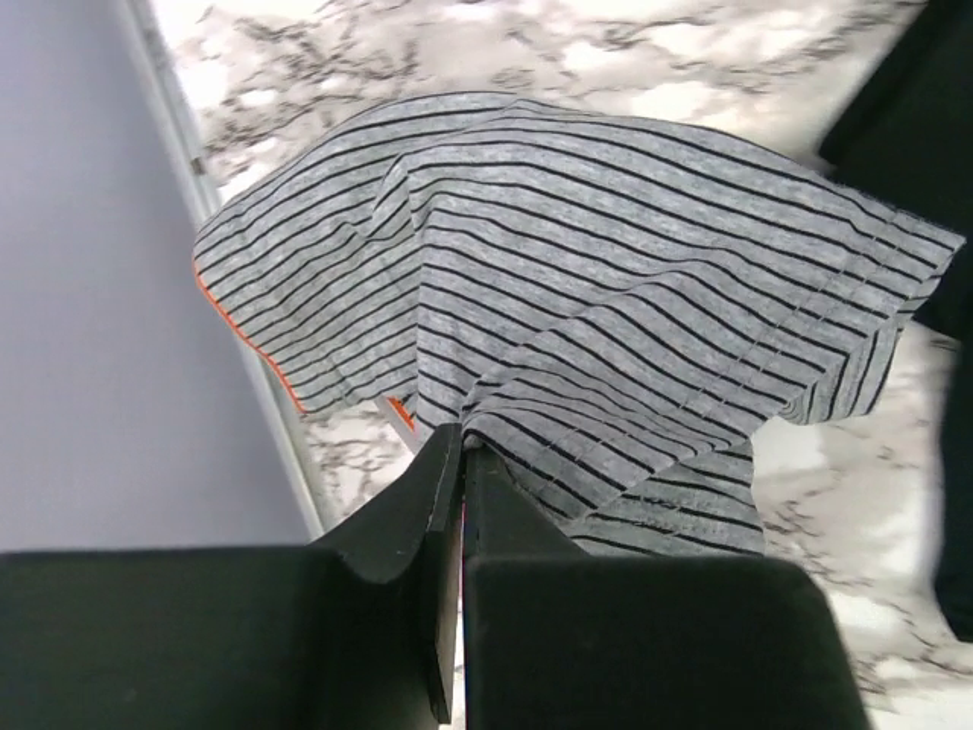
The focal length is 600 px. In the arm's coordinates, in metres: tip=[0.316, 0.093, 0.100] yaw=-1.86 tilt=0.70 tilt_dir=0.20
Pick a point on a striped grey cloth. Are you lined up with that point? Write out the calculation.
Striped grey cloth: at (610, 292)
Where the gripper would land if it went straight down: (557, 363)
Error right in the picture ≈ 0.024 m
Error up in the picture ≈ 0.032 m
Picture right, in the arm's axes = (cos(yaw), sin(yaw)) = (cos(-1.86), sin(-1.86)) = (-0.285, -0.958)
Picture up, in the arm's axes = (-sin(yaw), cos(yaw)) = (0.958, -0.285)
Move = error right * picture right + error up * picture up = 0.024 * (-0.285, -0.958) + 0.032 * (0.958, -0.285) = (0.024, -0.032) m
Target = tip + move = (0.316, 0.093) + (0.024, -0.032) = (0.340, 0.061) m
Length of the move = sqrt(0.024^2 + (-0.032)^2) = 0.040 m
Lined up (within 0.02 m)? 0.040 >= 0.02, so no
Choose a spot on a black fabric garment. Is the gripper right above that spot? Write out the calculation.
Black fabric garment: at (900, 145)
Where the gripper would land if it went straight down: (557, 363)
Error right in the picture ≈ 0.099 m
Error up in the picture ≈ 0.074 m
Picture right, in the arm's axes = (cos(yaw), sin(yaw)) = (cos(-1.86), sin(-1.86)) = (-0.285, -0.958)
Picture up, in the arm's axes = (-sin(yaw), cos(yaw)) = (0.958, -0.285)
Move = error right * picture right + error up * picture up = 0.099 * (-0.285, -0.958) + 0.074 * (0.958, -0.285) = (0.043, -0.116) m
Target = tip + move = (0.316, 0.093) + (0.043, -0.116) = (0.359, -0.023) m
Length of the move = sqrt(0.043^2 + (-0.116)^2) = 0.124 m
Lined up (within 0.02 m)? 0.124 >= 0.02, so no
